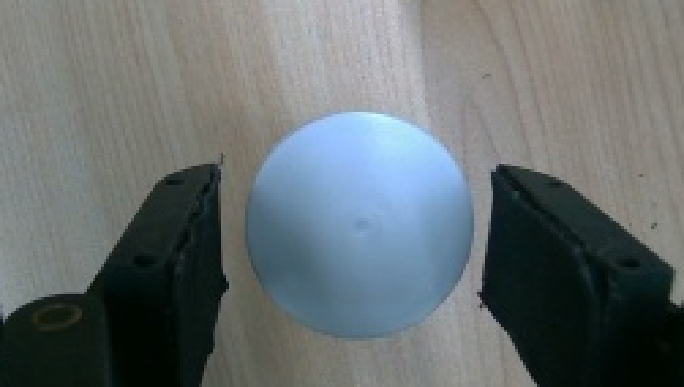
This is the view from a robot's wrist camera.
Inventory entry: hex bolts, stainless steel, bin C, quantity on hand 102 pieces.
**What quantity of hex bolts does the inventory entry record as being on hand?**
102 pieces

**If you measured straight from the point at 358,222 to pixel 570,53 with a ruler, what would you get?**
The real-world distance between the point at 358,222 and pixel 570,53 is approximately 9.8cm.

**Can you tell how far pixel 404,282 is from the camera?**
Relative to the camera, pixel 404,282 sits at a depth of 9.4cm.

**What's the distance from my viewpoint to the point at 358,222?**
The estimated depth of the point at 358,222 from the camera is 9.0cm.

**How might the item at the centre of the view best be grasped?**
Close evenly on opposite sides.

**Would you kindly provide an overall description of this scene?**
A smooth, round, pale blue-grey object is seen against a light wood-grain surface. Two dark gripper fingers are positioned on either side of it, with a gap visible between each finger and the object.

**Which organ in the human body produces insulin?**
The pancreas

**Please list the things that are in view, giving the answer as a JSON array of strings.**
["round pale blue-grey object", "left black gripper finger", "right black gripper finger", "wood-grain surface"]

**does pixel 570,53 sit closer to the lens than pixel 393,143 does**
No

